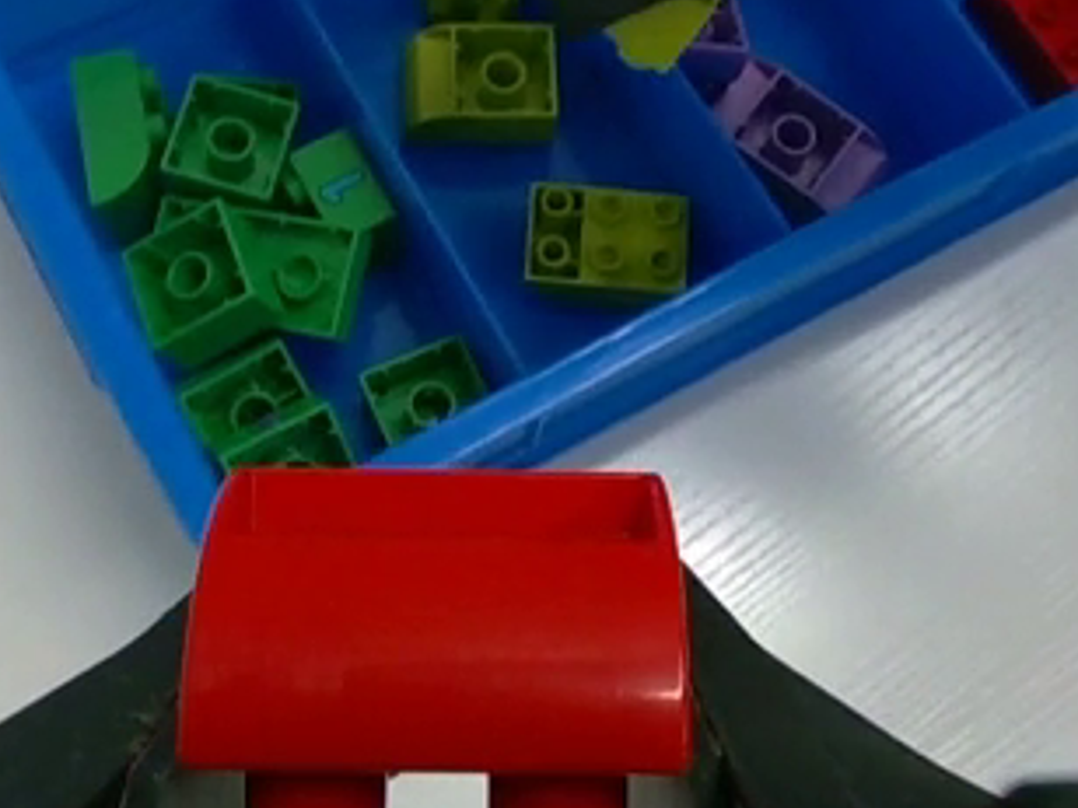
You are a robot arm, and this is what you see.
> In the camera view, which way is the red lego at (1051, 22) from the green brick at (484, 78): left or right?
right
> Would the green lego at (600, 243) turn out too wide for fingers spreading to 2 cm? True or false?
true
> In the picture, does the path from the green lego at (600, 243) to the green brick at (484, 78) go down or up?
up
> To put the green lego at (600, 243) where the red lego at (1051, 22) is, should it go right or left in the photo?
right
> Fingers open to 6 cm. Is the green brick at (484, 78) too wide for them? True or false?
false
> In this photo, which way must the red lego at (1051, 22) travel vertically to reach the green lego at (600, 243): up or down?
down
